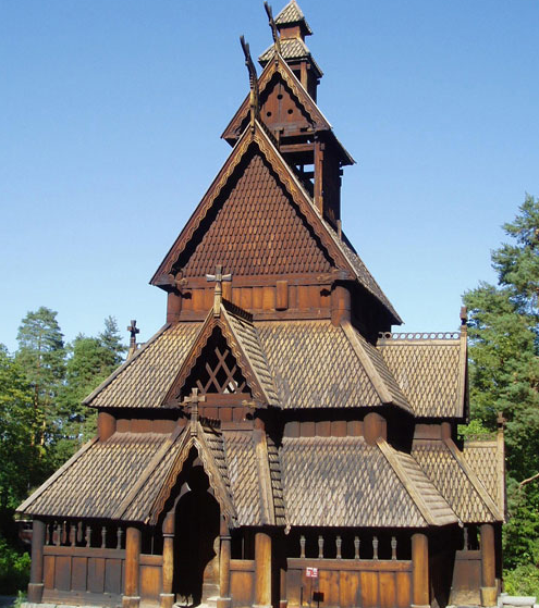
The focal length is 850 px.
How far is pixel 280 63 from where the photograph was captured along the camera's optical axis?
28.0 metres

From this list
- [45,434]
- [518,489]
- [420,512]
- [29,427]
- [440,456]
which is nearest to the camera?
[420,512]

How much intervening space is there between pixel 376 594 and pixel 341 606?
90cm

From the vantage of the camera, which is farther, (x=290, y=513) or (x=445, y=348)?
(x=445, y=348)

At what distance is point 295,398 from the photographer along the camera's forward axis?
73.9 feet

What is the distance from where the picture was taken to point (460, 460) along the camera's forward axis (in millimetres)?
24087

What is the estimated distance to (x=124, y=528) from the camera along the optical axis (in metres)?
22.1

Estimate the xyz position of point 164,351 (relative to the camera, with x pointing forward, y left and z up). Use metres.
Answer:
(25.05, 3.10, -1.42)

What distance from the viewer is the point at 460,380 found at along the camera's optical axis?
25.3 meters

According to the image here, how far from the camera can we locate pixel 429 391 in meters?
25.3

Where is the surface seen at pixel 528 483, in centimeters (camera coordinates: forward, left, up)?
(4515, -1383, -959)

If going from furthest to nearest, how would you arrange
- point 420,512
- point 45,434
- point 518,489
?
point 45,434 → point 518,489 → point 420,512

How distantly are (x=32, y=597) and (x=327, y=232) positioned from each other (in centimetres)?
1280

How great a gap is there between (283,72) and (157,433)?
12588mm

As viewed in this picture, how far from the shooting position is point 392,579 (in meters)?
20.0

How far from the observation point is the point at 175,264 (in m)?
25.9

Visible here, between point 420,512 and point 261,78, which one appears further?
point 261,78

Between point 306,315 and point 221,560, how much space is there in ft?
25.8

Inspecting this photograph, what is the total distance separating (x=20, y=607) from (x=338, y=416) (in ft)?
32.2

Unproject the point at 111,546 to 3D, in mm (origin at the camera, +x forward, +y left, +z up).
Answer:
(22701, 4249, -6534)

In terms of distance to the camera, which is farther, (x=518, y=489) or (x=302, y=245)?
(x=518, y=489)

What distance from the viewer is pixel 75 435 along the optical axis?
69.2 metres

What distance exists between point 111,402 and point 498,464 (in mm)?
11354
